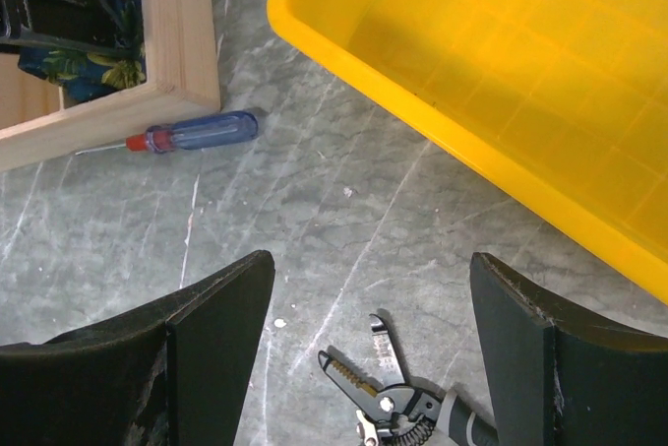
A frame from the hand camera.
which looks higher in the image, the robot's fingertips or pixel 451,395 the robot's fingertips
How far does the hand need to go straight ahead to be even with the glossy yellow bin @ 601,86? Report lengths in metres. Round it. 0.10 metres
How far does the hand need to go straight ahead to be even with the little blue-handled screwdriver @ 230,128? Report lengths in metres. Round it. 0.14 metres
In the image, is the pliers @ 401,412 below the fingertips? yes
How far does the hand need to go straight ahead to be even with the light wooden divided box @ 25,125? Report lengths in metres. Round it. 0.13 metres
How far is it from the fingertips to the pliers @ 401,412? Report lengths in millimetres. 127 millimetres
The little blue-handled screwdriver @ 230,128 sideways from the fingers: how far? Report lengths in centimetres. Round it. left by 10 centimetres
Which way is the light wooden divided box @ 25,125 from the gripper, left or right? left
